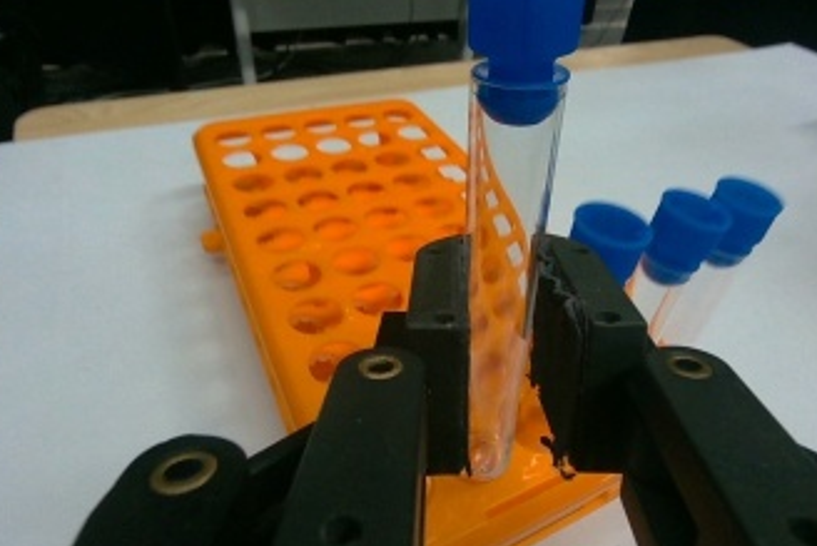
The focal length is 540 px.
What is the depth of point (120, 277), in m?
0.257
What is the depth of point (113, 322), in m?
0.236
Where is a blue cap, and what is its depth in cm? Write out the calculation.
Position in the image: (611, 230)
Edge pixels: (582, 204), (638, 258)
Span in the image = √((638 − 582)² + (258 − 204)²) = 78 px
Real span ≈ 1.5 cm
Depth = focal length × real span / span in the image = 540 × 1.5 / 78 = 10.4 cm
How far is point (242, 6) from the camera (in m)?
1.506
